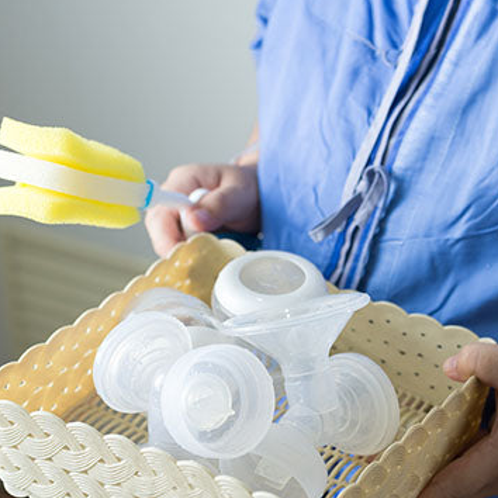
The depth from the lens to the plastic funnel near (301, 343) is 71.3 centimetres.
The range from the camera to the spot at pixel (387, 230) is 78.0 centimetres.
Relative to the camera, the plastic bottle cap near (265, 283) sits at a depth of 73.8 centimetres.
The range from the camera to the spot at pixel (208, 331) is 73.9 centimetres.
